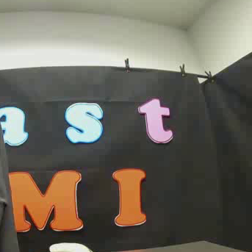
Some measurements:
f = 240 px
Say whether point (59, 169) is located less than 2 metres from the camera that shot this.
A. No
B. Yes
B
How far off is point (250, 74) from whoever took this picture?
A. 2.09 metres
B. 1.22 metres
B
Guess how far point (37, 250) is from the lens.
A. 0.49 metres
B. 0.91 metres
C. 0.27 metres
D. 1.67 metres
B
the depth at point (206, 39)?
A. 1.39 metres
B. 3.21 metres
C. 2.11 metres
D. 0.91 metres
C
